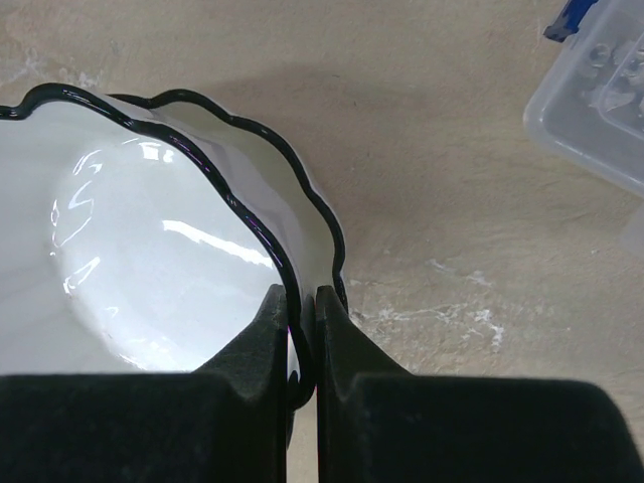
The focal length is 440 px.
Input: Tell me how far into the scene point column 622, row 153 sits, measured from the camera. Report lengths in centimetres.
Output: about 13.2 cm
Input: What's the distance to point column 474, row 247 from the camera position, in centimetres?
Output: about 18.7 cm
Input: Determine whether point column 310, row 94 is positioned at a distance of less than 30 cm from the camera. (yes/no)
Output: yes
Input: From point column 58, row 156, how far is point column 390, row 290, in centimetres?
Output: about 14.3 cm
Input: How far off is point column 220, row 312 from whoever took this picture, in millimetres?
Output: about 164 mm
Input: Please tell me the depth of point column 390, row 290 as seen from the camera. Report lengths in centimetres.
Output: about 20.2 cm
